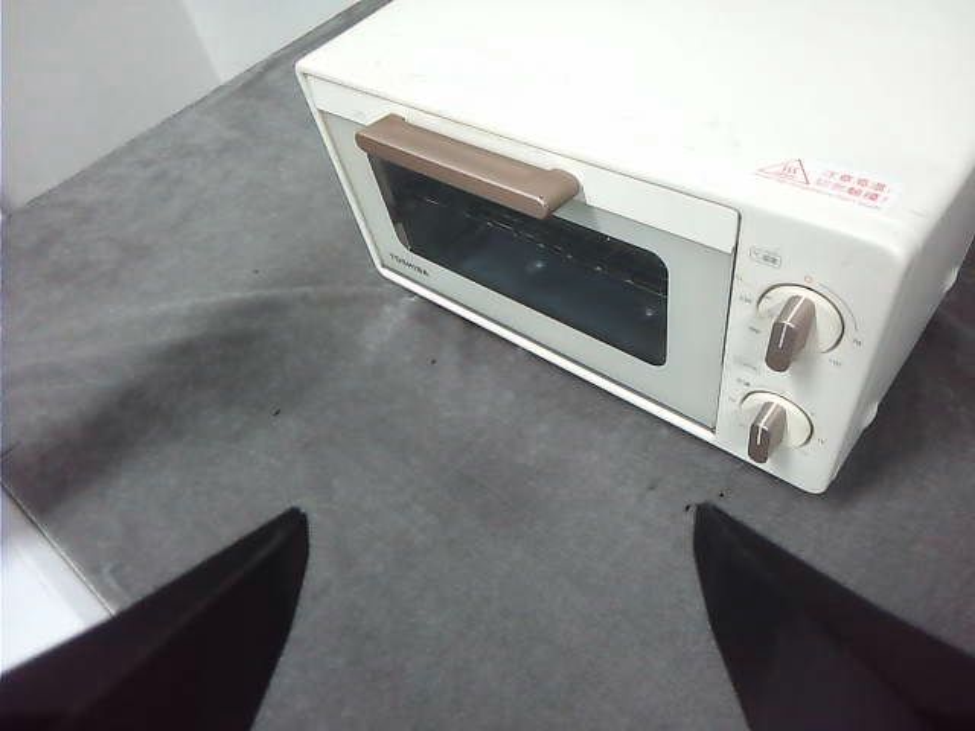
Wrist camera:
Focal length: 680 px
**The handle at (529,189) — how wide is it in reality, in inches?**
0.9in.

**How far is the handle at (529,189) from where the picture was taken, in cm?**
33.0cm.

